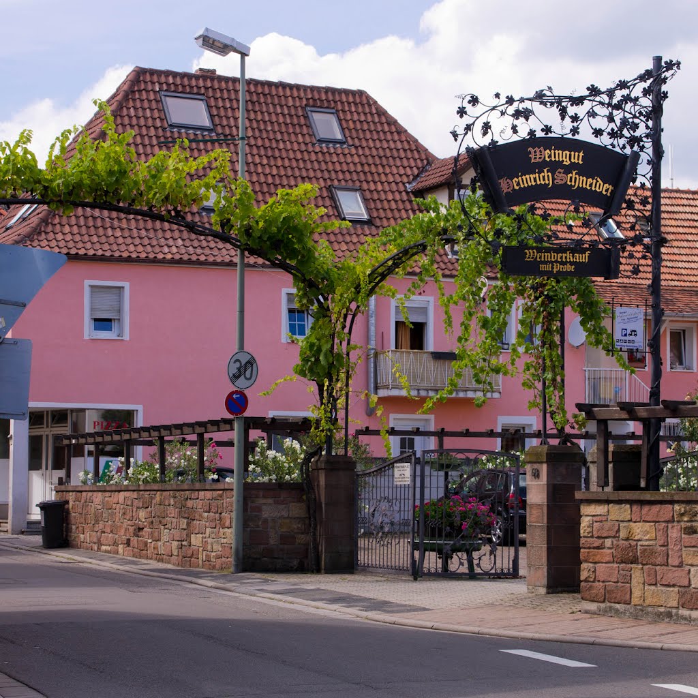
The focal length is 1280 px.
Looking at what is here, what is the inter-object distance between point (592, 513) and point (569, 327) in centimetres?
2345

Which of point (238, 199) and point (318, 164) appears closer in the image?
point (238, 199)

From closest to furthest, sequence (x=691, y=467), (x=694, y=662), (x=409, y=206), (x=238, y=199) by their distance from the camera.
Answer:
(x=694, y=662) < (x=691, y=467) < (x=238, y=199) < (x=409, y=206)

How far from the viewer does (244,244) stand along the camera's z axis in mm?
17641

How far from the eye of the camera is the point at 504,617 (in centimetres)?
1330

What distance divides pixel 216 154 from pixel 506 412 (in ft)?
70.9

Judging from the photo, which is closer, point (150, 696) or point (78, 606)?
point (150, 696)

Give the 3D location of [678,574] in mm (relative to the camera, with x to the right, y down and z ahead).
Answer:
(3214, 2204, 12484)

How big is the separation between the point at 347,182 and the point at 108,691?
29305 mm

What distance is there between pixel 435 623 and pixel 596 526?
2.06 meters

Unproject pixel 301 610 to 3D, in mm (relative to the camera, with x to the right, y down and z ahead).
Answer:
(-530, 2923, 14312)

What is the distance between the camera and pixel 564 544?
15.0 meters

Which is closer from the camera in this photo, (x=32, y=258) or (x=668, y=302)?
(x=32, y=258)

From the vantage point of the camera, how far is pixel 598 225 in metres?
15.1

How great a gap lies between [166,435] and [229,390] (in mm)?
12771

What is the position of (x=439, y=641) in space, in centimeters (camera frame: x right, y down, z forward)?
(83, 266, 1161)

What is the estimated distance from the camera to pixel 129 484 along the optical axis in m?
23.5

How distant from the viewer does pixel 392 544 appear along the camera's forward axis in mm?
18094

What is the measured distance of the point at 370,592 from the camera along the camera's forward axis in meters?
16.0

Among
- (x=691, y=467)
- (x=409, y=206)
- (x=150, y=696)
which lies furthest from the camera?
(x=409, y=206)

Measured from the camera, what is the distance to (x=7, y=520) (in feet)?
111

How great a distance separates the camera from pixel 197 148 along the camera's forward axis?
115 ft

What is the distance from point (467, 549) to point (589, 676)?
27.7 ft
